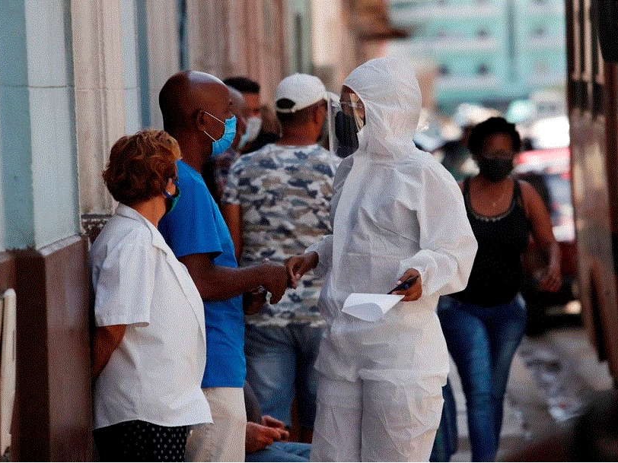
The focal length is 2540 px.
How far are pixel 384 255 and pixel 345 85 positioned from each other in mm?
703

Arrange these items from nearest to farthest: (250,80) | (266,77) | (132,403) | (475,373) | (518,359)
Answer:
(132,403) < (475,373) < (250,80) < (518,359) < (266,77)

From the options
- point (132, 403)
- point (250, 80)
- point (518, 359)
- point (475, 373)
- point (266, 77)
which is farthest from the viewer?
point (266, 77)

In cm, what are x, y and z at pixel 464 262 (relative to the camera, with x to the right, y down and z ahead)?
(51, 10, 827)

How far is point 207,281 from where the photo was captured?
805cm

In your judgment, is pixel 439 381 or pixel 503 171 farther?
pixel 503 171

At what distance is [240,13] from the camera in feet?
79.8

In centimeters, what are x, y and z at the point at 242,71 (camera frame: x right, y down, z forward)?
(-65, -157, 2483)

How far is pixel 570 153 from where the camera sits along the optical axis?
782 inches

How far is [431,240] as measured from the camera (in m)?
8.16

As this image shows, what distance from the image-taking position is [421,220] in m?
8.20

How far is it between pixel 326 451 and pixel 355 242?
0.71 m

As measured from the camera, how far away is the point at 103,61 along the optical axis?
31.8ft

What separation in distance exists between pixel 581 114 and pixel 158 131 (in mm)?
11021

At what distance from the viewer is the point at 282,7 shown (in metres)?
37.0

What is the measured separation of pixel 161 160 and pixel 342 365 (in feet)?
4.21

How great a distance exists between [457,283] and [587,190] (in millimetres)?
9702

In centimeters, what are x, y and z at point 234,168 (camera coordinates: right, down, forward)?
(-33, -28, 1134)

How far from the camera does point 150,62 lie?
14.8 metres

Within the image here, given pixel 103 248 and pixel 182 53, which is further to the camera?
pixel 182 53

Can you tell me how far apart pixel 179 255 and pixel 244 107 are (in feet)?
17.1

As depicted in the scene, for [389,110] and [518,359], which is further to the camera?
[518,359]

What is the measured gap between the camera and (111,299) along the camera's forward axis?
726 cm
